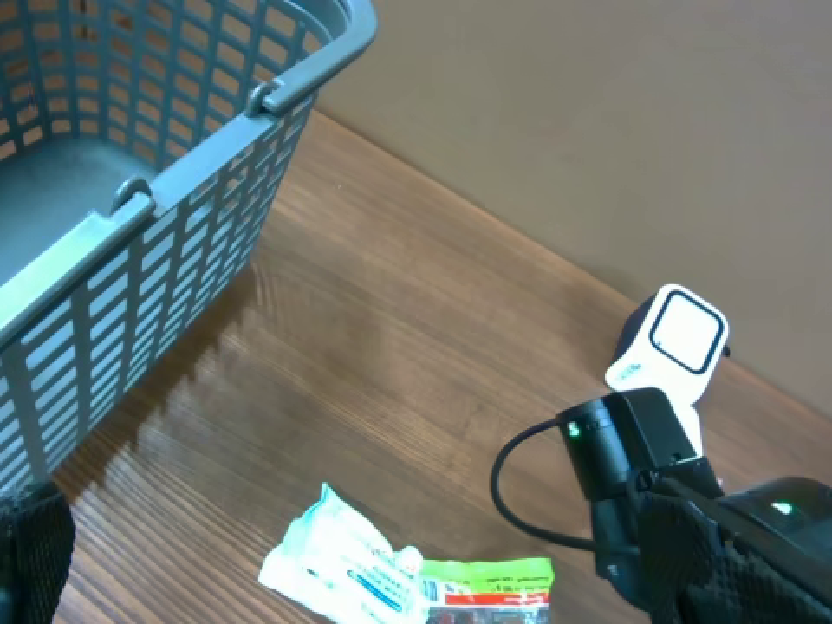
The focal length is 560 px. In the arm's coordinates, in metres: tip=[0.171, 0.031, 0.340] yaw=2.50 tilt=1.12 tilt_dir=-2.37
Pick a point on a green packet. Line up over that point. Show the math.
Green packet: pixel (482, 591)
Where the gripper would land: below the picture
Gap right in the picture ~ 0.207 m
Gap up in the picture ~ 0.054 m
Picture right, in the arm's axes = (cos(yaw), sin(yaw)) = (cos(2.50), sin(2.50)) = (-0.801, 0.598)
Picture up, in the arm's axes = (-sin(yaw), cos(yaw)) = (-0.598, -0.801)
Move = gap right * picture right + gap up * picture up = 0.207 * (-0.801, 0.598) + 0.054 * (-0.598, -0.801) = (-0.198, 0.081) m
New position = tip + move = (0.171, 0.031) + (-0.198, 0.081) = (-0.027, 0.112) m
Distance to move = sqrt((-0.198)**2 + 0.081**2) = 0.214 m
Lined up already (within 0.02 m)? 0.214 >= 0.02, so no
